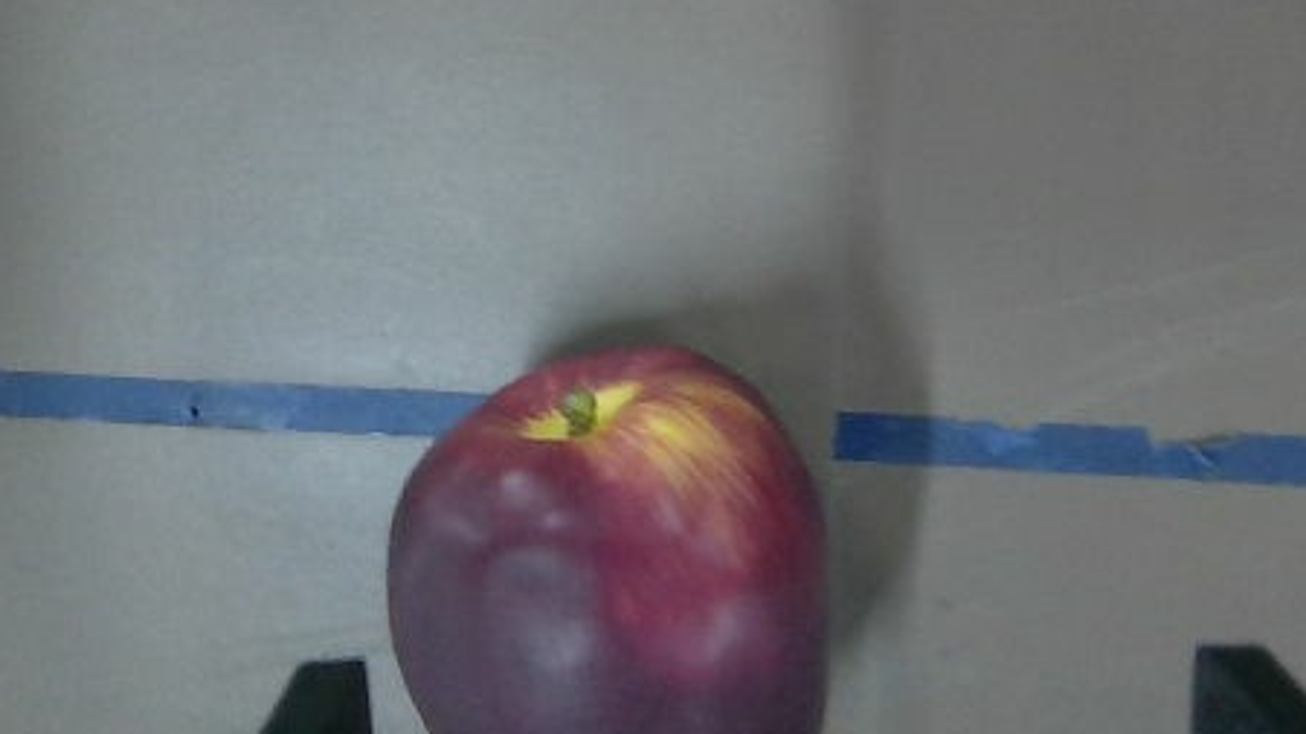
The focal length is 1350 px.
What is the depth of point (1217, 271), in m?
0.250
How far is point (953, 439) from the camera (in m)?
0.261
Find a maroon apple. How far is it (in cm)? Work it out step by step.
Position in the image: (605, 543)
Opposite edges: (390, 615), (825, 615)
Size in the image = 825 - 390 = 435 px
Real size ≈ 7.3 cm
Depth = focal length * real size / size in the image = 1350 * 7.3 / 435 = 22.7 cm
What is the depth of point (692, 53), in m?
0.255
